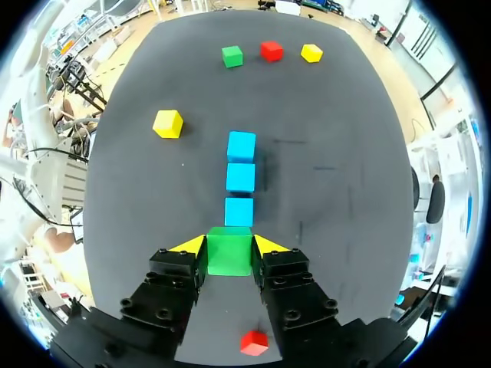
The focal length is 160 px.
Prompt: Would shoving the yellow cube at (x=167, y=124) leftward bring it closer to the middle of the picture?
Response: no

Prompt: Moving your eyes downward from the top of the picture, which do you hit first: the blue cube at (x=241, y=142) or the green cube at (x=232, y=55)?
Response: the green cube

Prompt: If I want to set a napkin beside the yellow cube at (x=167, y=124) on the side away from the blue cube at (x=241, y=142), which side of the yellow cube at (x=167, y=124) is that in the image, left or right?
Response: left

